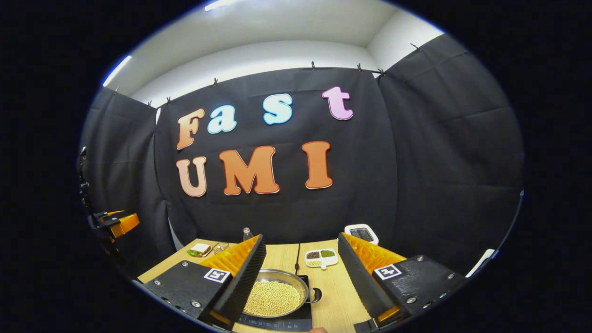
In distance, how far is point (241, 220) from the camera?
2.591 ft

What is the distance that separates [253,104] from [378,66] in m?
0.987

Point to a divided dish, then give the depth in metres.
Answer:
(321, 258), 0.537 metres

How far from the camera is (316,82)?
2.541 ft

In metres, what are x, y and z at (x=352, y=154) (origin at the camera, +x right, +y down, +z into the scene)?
(0.307, -0.076, 0.788)

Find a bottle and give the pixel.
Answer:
(247, 232)

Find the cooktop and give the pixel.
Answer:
[284, 323]

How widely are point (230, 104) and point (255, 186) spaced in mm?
552

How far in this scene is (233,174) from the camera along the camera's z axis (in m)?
0.771

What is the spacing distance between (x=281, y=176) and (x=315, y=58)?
92.3 centimetres

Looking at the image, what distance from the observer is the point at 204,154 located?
2.457 feet

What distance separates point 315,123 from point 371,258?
779 millimetres

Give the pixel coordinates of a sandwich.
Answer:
(199, 250)

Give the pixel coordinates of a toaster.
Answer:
(362,232)

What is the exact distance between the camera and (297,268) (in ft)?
1.613

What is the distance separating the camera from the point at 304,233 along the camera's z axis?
80.2cm

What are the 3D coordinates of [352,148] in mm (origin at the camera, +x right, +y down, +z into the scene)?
(308, -112, 787)

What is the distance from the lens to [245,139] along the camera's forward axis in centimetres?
76.9

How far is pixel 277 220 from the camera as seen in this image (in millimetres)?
796
